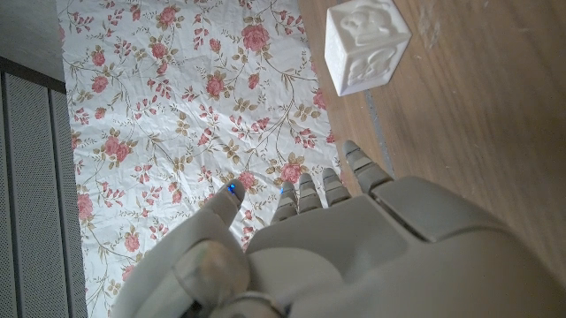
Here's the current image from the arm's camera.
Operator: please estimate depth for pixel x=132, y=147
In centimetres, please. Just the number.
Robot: 61.1
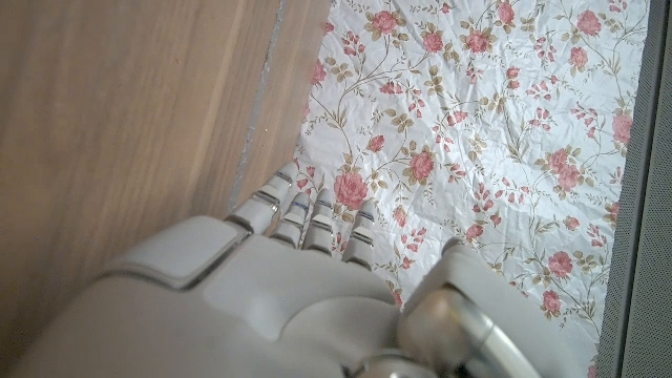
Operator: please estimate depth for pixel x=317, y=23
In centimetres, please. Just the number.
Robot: 45.8
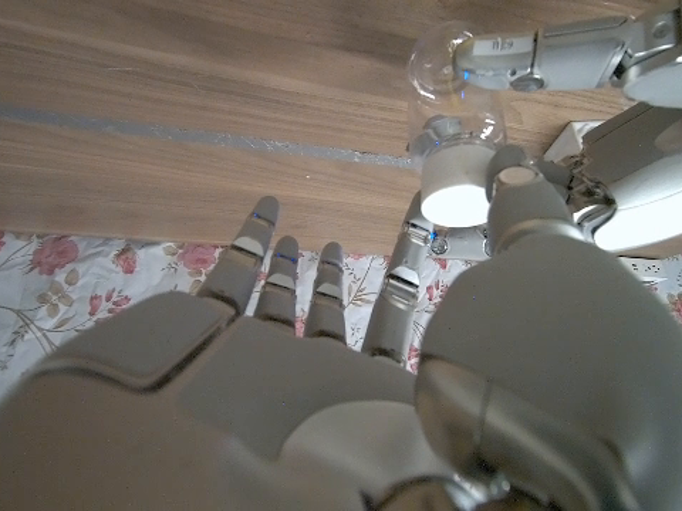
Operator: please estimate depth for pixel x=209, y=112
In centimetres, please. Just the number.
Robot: 32.2
